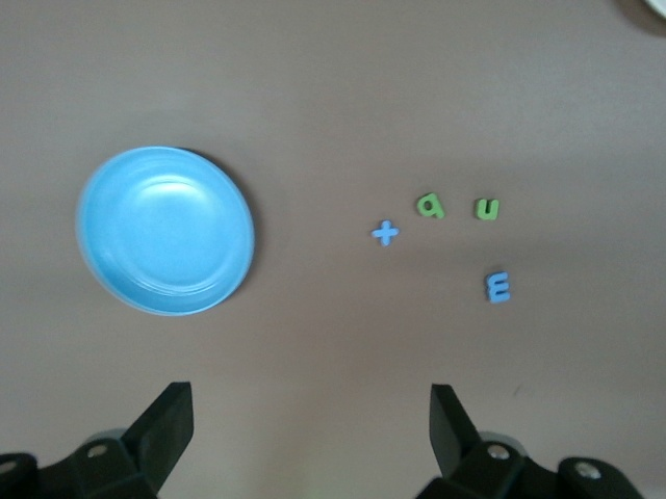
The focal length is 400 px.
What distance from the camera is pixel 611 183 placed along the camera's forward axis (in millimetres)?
473

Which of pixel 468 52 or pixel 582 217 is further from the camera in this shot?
pixel 582 217

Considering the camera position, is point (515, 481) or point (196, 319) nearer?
point (515, 481)

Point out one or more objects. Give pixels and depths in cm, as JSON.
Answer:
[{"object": "blue plate", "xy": [168, 231], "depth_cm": 48.1}]

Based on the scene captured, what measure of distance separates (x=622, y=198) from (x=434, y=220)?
226 mm

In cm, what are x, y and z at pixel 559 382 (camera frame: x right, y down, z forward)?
(30.1, 17.3, 54.1)

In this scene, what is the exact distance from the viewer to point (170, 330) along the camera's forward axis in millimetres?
520

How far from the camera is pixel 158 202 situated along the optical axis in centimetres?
47.2

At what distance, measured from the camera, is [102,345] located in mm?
526

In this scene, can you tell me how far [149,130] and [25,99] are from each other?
0.14 meters

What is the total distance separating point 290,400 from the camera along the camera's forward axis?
0.55m

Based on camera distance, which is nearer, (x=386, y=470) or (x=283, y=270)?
(x=283, y=270)

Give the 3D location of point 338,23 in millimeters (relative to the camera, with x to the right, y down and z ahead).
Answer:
(3, -246, 428)

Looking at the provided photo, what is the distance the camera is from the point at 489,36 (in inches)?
16.99

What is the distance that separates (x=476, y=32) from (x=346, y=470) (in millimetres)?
588

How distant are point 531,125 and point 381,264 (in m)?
0.23

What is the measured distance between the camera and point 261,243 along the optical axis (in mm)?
489

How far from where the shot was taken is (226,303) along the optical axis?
0.51 metres
